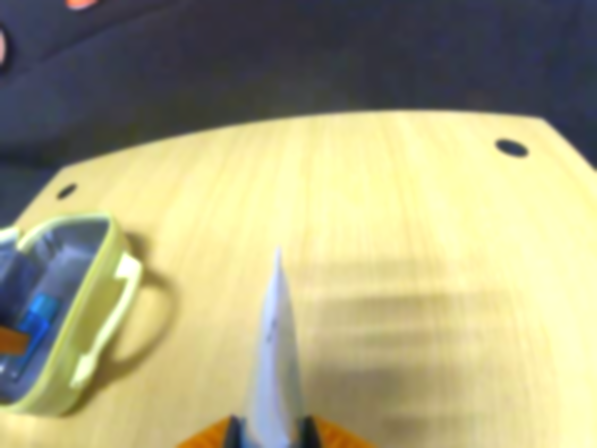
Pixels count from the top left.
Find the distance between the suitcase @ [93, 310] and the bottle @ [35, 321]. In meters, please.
0.131
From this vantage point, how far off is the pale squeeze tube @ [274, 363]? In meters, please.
0.129
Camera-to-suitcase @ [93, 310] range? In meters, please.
0.285
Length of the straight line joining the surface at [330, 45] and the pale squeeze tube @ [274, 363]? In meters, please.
0.517
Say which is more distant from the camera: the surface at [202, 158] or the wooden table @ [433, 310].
surface at [202, 158]
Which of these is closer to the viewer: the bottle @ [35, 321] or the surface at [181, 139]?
bottle @ [35, 321]
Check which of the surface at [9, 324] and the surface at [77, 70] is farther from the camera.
surface at [77, 70]
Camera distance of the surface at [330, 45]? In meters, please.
0.467
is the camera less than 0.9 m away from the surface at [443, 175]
Yep.
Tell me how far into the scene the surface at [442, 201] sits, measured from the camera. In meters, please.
0.390
